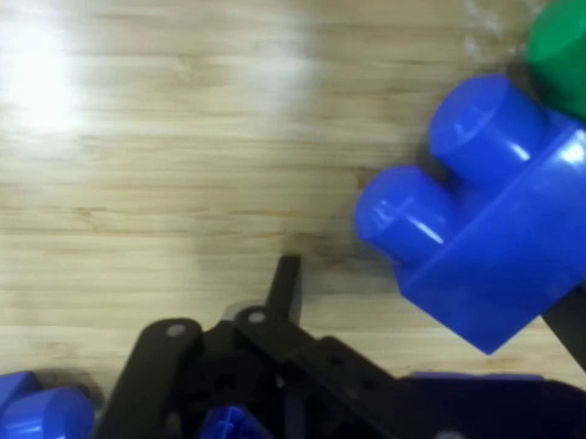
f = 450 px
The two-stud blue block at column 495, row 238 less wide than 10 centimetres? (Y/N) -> Y
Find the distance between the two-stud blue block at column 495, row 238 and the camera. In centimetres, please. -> 11.5 centimetres
